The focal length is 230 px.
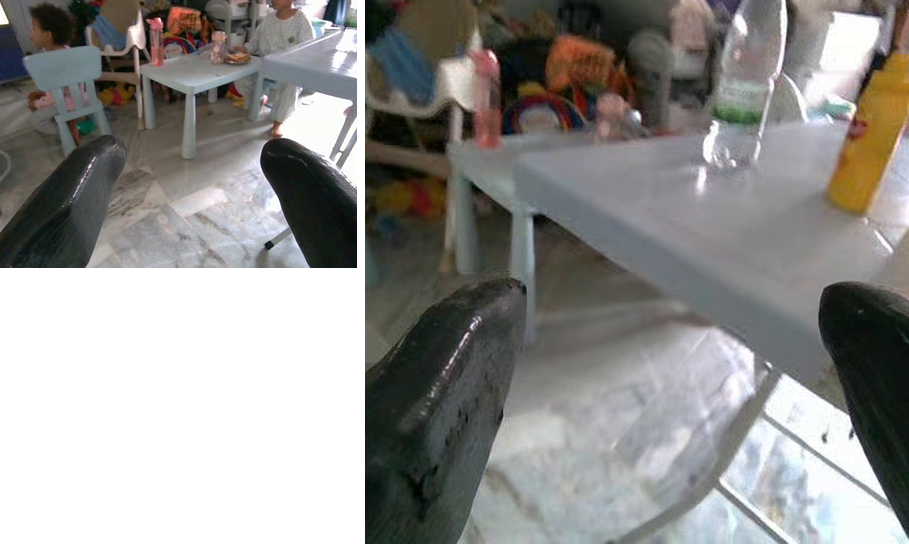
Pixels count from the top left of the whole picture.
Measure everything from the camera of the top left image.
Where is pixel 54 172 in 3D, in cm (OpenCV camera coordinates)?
(-3.8, 1.1, 6.9)

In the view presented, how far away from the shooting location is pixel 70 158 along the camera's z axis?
0.074m

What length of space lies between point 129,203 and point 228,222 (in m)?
0.466

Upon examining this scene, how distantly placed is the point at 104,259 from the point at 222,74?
1.039 metres

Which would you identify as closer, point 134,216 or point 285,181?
point 285,181

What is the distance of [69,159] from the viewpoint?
0.242 feet

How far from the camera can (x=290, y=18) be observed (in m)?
1.442

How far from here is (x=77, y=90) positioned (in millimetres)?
1277

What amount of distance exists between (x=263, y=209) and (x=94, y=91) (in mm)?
1120

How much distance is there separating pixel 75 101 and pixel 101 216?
136.6 cm

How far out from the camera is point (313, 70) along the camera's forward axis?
448 mm

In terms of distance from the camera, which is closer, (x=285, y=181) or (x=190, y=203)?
(x=285, y=181)

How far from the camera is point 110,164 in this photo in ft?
0.282

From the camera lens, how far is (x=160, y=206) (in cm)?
107.9

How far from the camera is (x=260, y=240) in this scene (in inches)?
36.64

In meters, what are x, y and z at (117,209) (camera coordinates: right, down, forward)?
(-0.294, 0.353, 1.069)
